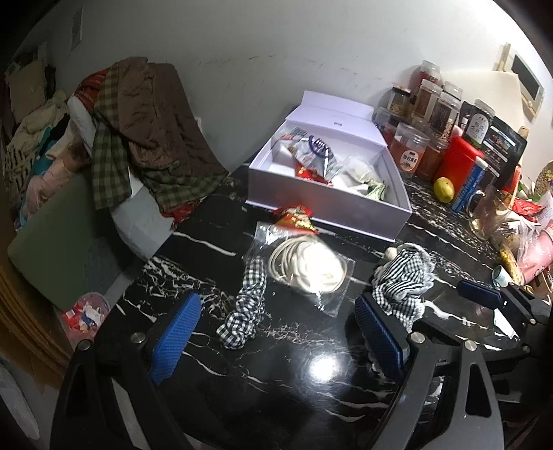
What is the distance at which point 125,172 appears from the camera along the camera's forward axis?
1.698 ft

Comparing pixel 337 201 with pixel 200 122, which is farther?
pixel 200 122

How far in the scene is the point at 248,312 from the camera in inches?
6.54

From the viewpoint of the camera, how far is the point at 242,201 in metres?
0.30

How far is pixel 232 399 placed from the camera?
137mm

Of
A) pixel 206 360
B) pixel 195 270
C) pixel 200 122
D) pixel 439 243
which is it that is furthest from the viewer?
pixel 200 122

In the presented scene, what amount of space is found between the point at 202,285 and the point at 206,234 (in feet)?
0.23

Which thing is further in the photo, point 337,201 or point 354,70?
point 354,70

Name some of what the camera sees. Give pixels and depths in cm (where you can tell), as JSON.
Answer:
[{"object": "red snack packet", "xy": [296, 217], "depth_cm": 23.4}, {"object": "lemon", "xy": [443, 188], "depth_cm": 35.0}, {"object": "coiled white cord", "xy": [304, 266]}, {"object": "black marble table", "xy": [294, 373], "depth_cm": 15.8}, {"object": "small black-and-white gingham scrunchie", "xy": [243, 305], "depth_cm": 16.9}]

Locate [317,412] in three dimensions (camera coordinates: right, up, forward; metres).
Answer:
(0.036, -0.154, 0.133)

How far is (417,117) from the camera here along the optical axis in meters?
0.39

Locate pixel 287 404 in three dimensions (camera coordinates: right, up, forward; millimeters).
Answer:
(10, -145, 138)

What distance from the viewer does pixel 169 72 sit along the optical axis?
1.807ft

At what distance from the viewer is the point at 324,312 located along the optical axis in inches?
7.91

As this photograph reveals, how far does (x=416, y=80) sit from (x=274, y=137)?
20.40 inches

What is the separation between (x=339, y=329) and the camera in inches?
7.48

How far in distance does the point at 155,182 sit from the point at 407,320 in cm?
77.3

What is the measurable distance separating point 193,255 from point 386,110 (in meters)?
0.61
